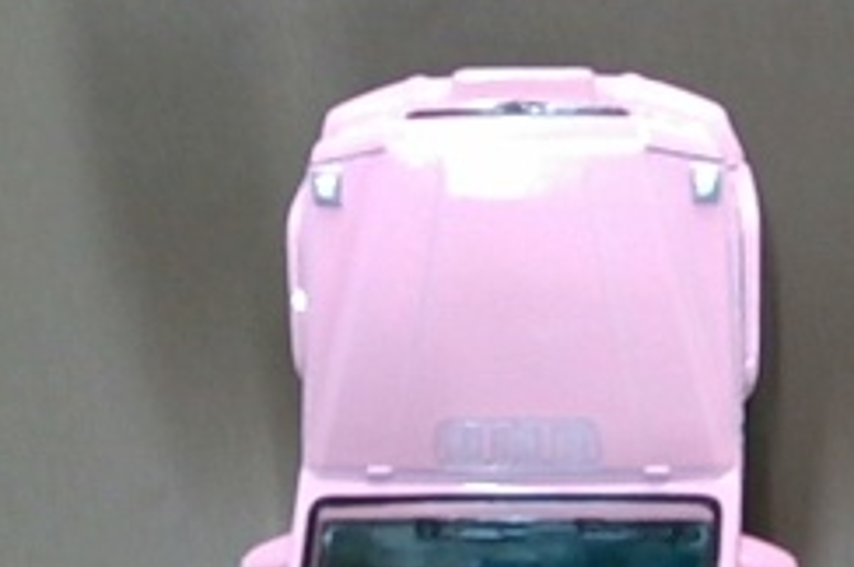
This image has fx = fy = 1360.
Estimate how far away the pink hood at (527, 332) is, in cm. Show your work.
Actual size: about 4.3 cm
Edge pixels: (518, 73), (533, 486)
Size in pixels = sqrt((533 - 518)^2 + (486 - 73)^2) = 413 px
Distance from the camera = focal length * actual size / size in pixels = 1360 * 4.3 / 413 = 14.2 cm
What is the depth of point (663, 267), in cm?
13.8
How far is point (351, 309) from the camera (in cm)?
13.7
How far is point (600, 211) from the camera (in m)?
0.137
